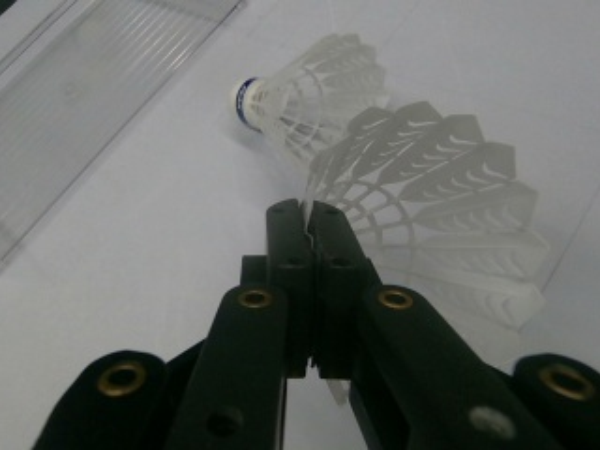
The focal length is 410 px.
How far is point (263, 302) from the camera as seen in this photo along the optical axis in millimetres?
75

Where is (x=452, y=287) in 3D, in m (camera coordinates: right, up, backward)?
(0.051, -0.021, -0.140)

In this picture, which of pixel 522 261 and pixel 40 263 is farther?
pixel 40 263

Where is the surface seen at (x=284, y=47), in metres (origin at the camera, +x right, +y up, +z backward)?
(-0.010, 0.109, -0.251)

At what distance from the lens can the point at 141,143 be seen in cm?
24.3

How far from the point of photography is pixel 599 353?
0.463 ft

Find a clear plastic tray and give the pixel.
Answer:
[60,113]

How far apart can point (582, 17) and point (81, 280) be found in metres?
0.282

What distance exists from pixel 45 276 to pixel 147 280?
6.6 cm

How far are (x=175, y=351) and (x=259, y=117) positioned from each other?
0.114 metres

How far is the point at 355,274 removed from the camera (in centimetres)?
8.1

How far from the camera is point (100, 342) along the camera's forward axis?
186 millimetres

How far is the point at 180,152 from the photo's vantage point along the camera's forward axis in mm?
231

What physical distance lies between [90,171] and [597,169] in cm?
25.8

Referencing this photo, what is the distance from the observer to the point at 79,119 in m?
0.269

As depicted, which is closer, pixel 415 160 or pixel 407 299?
pixel 407 299

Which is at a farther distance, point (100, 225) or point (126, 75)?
point (126, 75)

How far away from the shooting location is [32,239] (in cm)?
22.9
